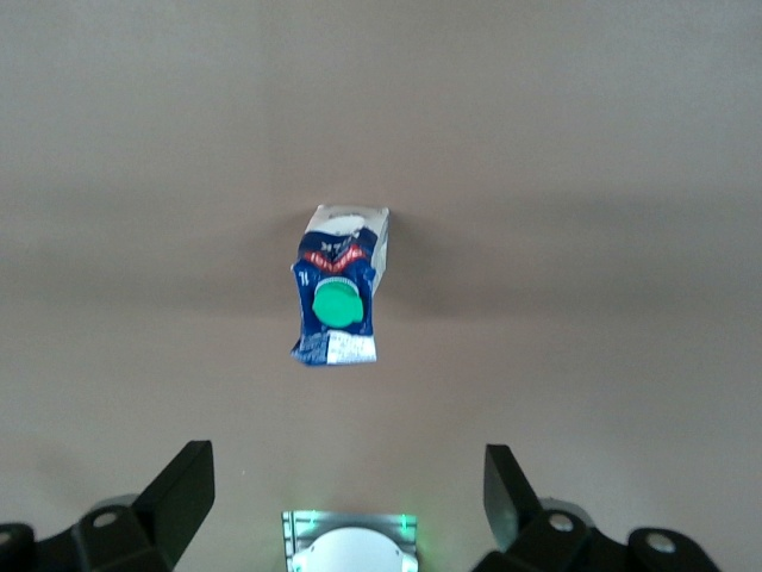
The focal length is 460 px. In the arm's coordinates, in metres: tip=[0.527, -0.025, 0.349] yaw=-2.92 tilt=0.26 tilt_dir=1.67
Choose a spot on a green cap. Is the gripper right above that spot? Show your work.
Green cap: pixel (337, 306)
Spot straight below the gripper: (372, 284)
Gap right in the image ≈ -0.024 m
Gap up in the image ≈ -0.011 m
Image right, in the arm's axes = (cos(yaw), sin(yaw)) = (cos(-2.92), sin(-2.92)) = (-0.976, -0.220)
Image up, in the arm's axes = (-sin(yaw), cos(yaw)) = (0.220, -0.976)
Move = gap right × image right + gap up × image up = -0.024 × (-0.976, -0.220) + (-0.011) × (0.220, -0.976) = (0.021, 0.016) m
Goal = tip + move = (0.527, -0.025) + (0.021, 0.016) = (0.548, -0.009) m
Distance to move = √(0.021² + 0.016²) = 0.026 m
Lined up (within 0.02 m)? 0.026 ≥ 0.02, so no
